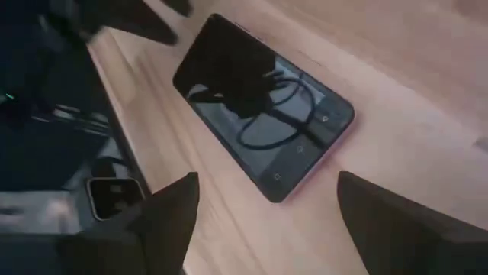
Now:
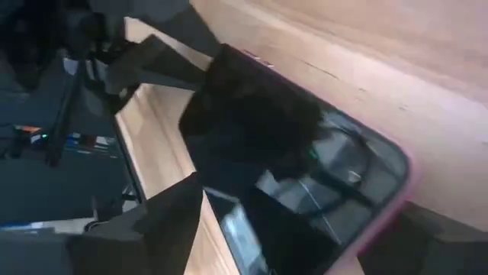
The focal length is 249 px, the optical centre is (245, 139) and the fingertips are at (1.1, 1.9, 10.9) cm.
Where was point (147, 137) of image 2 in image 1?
[140, 107]
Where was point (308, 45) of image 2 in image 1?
[305, 38]
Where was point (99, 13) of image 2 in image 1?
out of view
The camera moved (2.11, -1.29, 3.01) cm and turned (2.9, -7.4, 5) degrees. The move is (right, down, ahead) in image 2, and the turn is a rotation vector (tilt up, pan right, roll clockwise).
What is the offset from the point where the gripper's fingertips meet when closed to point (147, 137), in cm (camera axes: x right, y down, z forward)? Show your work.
Match in image 1: (140, 107)
Lens distortion: small
Without the rotation = (140, 107) rotated by (-2.9, 7.4, -5) degrees = (175, 128)
Disparity in x = 175 − 147 = 28 px
Pixels from centre = 175 − 245 = -70 px
Depth = (focal length × move right − pixels from centre × move ahead) / disparity = (249 × 2.11 − (-70) × 3.01) / 28 = (525.39 − (-210.7)) / 28 = 736.09 / 28 = 26.3 cm
Right of the camera = (x − centre x) × depth / focal length = (147 − 245) × 26.3 / 249 = -10.4 cm
Down from the camera = (y − centre y) × depth / focal length = (137 − 139) × 26.3 / 249 = -0.2 cm
Offset = (right, down, depth) − fingertips = (-10.4, -0.2, 26.3) − (1.1, 1.9, 10.9) = (-11.5, -2.1, 15.4) cm
If I closed now, would that point be between the fingertips? no
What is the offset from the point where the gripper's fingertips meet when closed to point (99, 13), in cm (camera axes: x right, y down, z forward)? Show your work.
Match in image 1: out of view, so can't triangulate
Depth by eye ≈ 15.8 cm
Right of the camera ≈ -9.4 cm
Down from the camera ≈ -8.1 cm
Offset = (right, down, depth) − fingertips = (-9.4, -8.1, 15.8) − (1.1, 1.9, 10.9) = (-10.5, -10.0, 4.9) cm
If I closed now, would that point be between the fingertips? no
